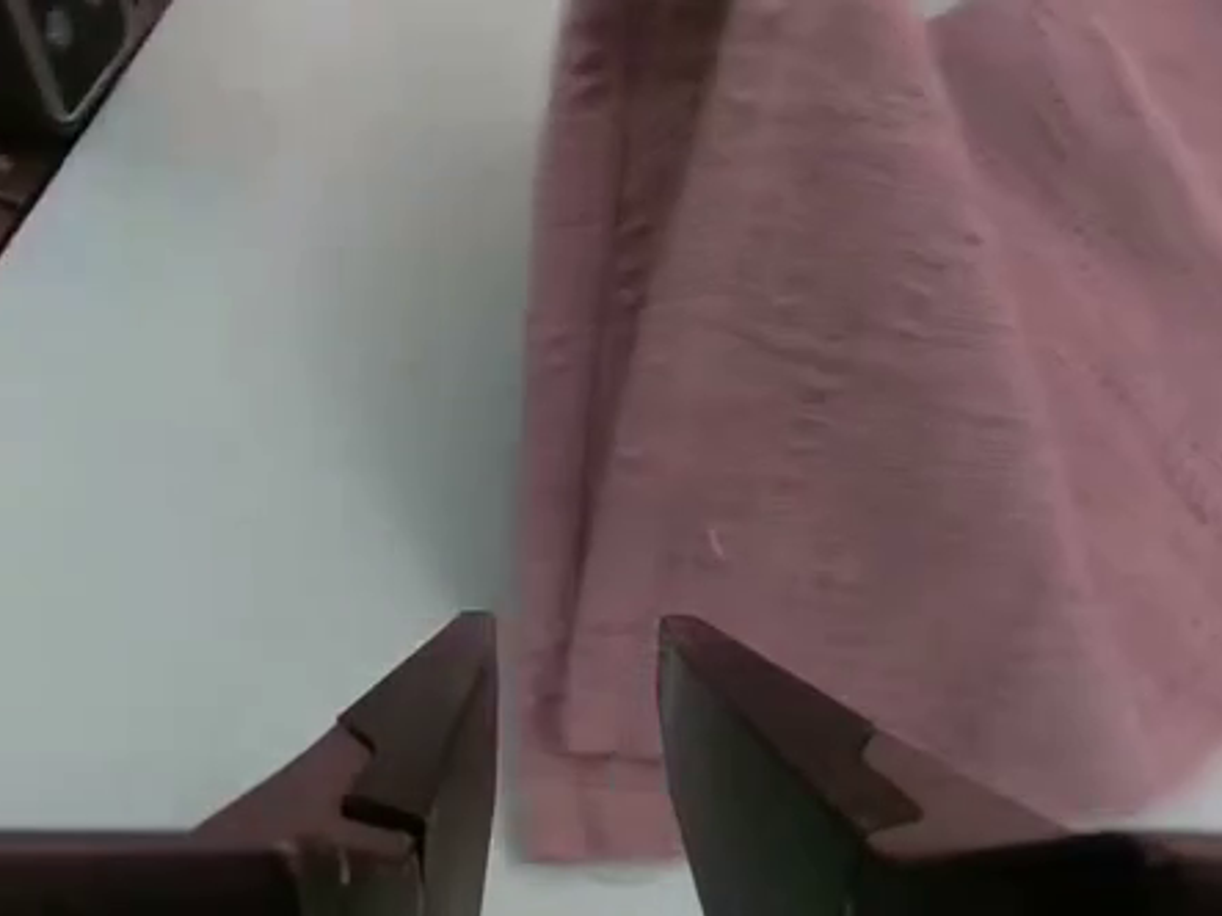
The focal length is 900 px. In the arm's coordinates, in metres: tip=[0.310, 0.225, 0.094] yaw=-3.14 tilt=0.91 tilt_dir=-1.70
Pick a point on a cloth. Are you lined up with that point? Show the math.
Cloth: at (848, 266)
Spot straight below the gripper: (461, 818)
Error right in the picture ≈ 0.061 m
Error up in the picture ≈ 0.087 m
Picture right, in the arm's axes = (cos(yaw), sin(yaw)) = (cos(-3.14), sin(-3.14)) = (-1.000, -0.002)
Picture up, in the arm's axes = (-sin(yaw), cos(yaw)) = (0.002, -1.000)
Move = error right × picture right + error up × picture up = 0.061 × (-1.000, -0.002) + 0.087 × (0.002, -1.000) = (-0.061, -0.087) m
New position = tip + move = (0.310, 0.225) + (-0.061, -0.087) = (0.249, 0.138) m
Distance to move = √((-0.061)² + (-0.087)²) = 0.106 m
Lined up (within 0.02 m)? 0.106 ≥ 0.02, so no
